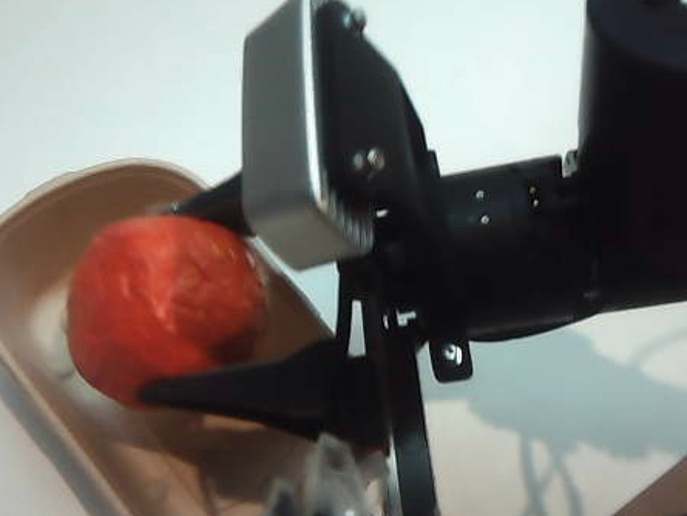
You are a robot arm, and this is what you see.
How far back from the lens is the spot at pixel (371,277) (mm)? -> The camera is 224 millimeters from the spot at pixel (371,277).
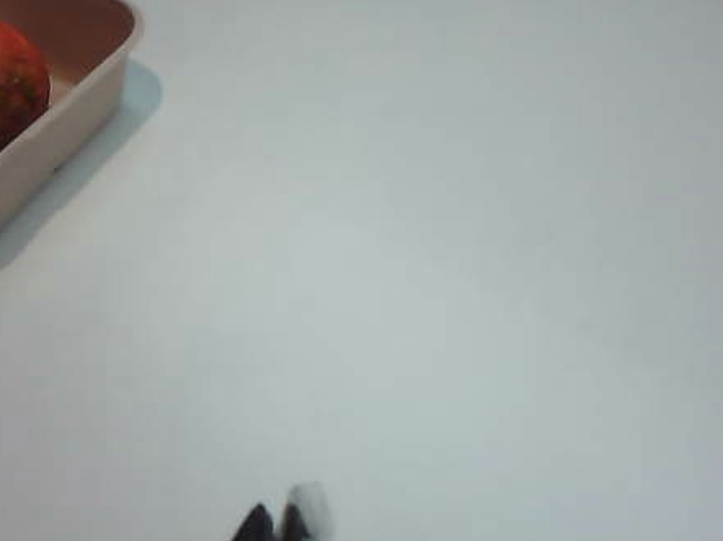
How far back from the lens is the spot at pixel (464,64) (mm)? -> The camera is 458 millimeters from the spot at pixel (464,64).
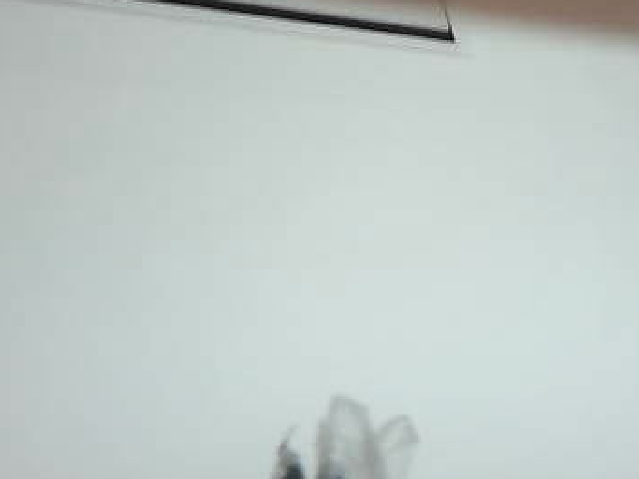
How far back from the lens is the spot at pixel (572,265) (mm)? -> The camera is 488 millimeters from the spot at pixel (572,265).
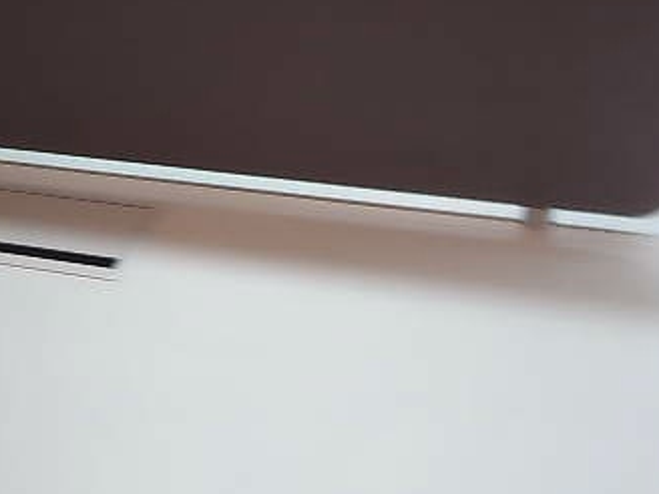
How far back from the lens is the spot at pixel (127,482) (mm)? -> The camera is 538 millimeters from the spot at pixel (127,482).
